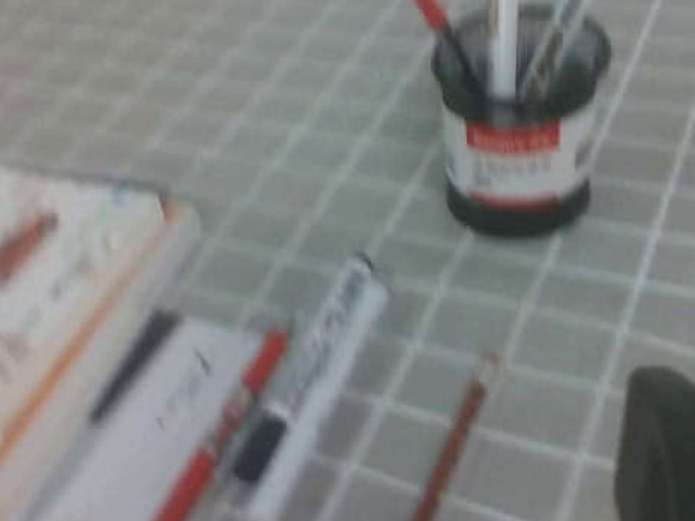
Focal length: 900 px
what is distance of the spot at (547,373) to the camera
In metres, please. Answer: 0.451 metres
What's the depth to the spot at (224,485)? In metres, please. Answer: 0.424 metres
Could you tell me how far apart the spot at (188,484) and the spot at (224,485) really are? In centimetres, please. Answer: 1.8 centimetres
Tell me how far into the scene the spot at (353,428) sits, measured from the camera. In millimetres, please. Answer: 438 millimetres
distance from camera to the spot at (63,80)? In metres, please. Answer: 0.724 metres
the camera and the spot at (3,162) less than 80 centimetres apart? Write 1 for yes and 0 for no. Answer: 1
